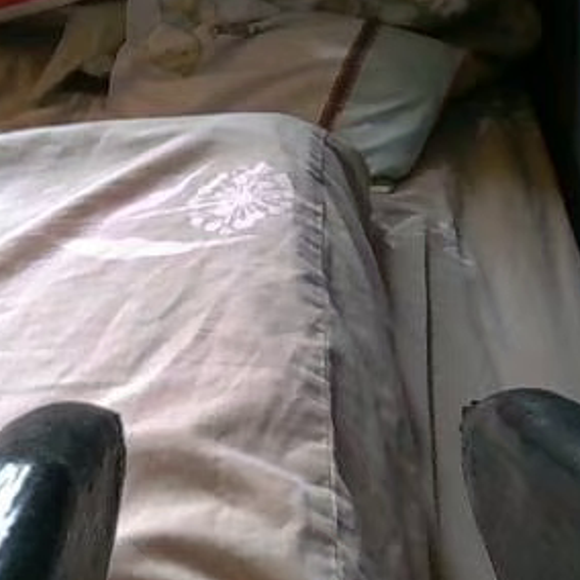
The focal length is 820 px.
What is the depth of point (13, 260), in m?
0.435
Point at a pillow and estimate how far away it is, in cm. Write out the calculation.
Location: (209, 47)
Edges: (126, 34), (440, 109)
Span in pixels = sqrt((440 - 126)^2 + (109 - 34)^2) = 323 px
Physical span ≈ 27.7 cm
Distance = focal length * physical span / span in pixels = 820 * 27.7 / 323 = 70.3 cm
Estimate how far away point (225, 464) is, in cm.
31.2
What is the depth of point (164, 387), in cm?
34.7
